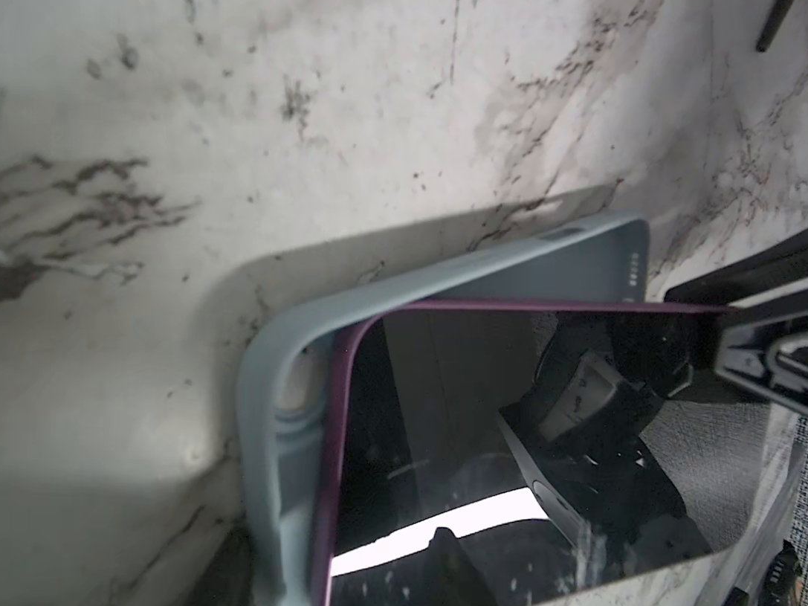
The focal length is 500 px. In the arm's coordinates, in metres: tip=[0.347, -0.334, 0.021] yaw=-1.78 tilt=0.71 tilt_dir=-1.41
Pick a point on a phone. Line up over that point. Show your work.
Phone: pixel (552, 489)
Spot straight below the gripper: (332, 562)
Gap right in the picture: about 0.056 m
Gap up in the picture: about -0.003 m
Picture right, in the arm's axes = (cos(yaw), sin(yaw)) = (cos(-1.78), sin(-1.78)) = (-0.208, -0.978)
Picture up, in the arm's axes = (-sin(yaw), cos(yaw)) = (0.978, -0.208)
Move = gap right * picture right + gap up * picture up = 0.056 * (-0.208, -0.978) + (-0.003) * (0.978, -0.208) = (-0.015, -0.054) m
Goal = tip + move = (0.347, -0.334) + (-0.015, -0.054) = (0.332, -0.388) m
Length of the move = sqrt((-0.015)^2 + (-0.054)^2) = 0.056 m
Already lined up (within 0.02 m)? 0.056 >= 0.02, so no
